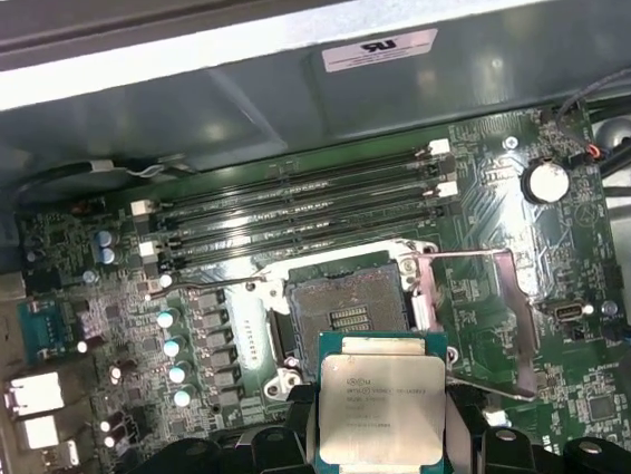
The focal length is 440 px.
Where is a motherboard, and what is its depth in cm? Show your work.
Pixel: (194, 288)
Edge pixels: (23, 336), (619, 274)
Apparent size = √((619 − 23)² + (336 − 274)²) = 599 px
Real size ≈ 30.9 cm
Depth = focal length × real size ÷ apparent size = 440 × 30.9 ÷ 599 = 22.7 cm
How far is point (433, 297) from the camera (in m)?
0.225
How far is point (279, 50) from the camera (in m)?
0.082
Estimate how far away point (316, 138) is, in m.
0.217
